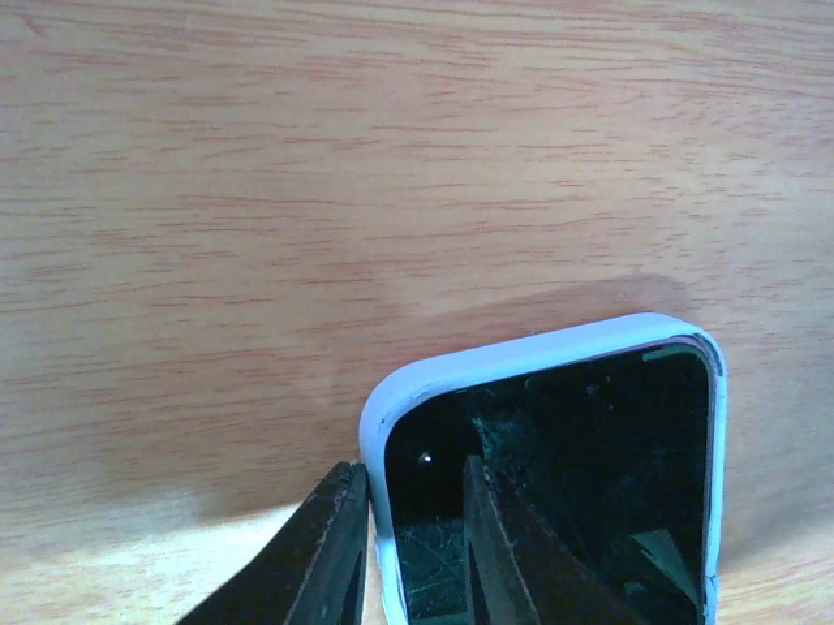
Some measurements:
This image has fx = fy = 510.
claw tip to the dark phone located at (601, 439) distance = 3.9 cm.
